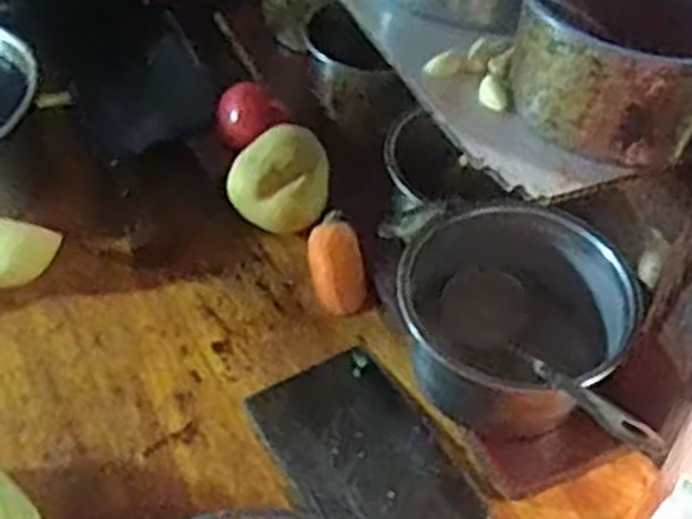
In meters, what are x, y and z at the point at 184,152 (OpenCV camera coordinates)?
(-0.137, -0.091, 0.795)

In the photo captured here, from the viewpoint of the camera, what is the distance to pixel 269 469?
0.624m

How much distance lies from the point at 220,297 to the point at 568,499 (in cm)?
29.8

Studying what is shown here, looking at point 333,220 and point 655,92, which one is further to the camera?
point 333,220

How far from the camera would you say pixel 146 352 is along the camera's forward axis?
26.87 inches

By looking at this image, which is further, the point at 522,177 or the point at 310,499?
the point at 310,499

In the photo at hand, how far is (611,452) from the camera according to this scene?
24.71 inches

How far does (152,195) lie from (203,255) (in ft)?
0.216

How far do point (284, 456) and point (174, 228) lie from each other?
227 millimetres

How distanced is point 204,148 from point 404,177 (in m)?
0.195

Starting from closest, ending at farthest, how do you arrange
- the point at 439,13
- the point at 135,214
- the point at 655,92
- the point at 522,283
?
the point at 655,92
the point at 439,13
the point at 522,283
the point at 135,214

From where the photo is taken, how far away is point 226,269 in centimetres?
76.7

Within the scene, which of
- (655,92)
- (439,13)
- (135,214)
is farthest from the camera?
(135,214)

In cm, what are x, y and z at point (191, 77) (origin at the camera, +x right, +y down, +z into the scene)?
(-14.0, -16.5, 84.5)

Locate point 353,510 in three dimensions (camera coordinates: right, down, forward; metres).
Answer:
(0.005, 0.163, 0.602)

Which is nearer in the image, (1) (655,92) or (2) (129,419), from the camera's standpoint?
(1) (655,92)

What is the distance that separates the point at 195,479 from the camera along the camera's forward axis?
2.016 ft

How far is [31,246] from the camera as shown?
689mm

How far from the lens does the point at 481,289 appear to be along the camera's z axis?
0.666m

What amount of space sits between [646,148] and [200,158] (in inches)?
16.54

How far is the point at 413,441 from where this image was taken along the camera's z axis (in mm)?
630

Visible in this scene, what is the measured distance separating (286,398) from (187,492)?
9.5 cm

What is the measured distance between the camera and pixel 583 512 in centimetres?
60.7
